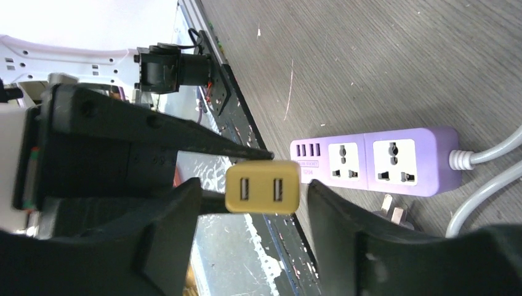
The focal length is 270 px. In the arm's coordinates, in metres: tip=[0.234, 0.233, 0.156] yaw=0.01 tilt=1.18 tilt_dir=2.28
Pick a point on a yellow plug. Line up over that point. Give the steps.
Yellow plug: pixel (263, 181)
Going straight down, the gripper lands at: (252, 183)
Gap right in the picture ≈ 0.013 m
Gap up in the picture ≈ 0.004 m
Picture right, in the arm's axes = (cos(yaw), sin(yaw)) = (cos(0.01), sin(0.01)) = (1.000, 0.010)
Picture up, in the arm's axes = (-sin(yaw), cos(yaw)) = (-0.010, 1.000)
Move = gap right × picture right + gap up × picture up = 0.013 × (1.000, 0.010) + 0.004 × (-0.010, 1.000) = (0.013, 0.004) m
Target = tip + move = (0.234, 0.233) + (0.013, 0.004) = (0.247, 0.237) m
Distance to move = √(0.013² + 0.004²) = 0.014 m
Already lined up (within 0.02 m)? 0.014 < 0.02, so yes
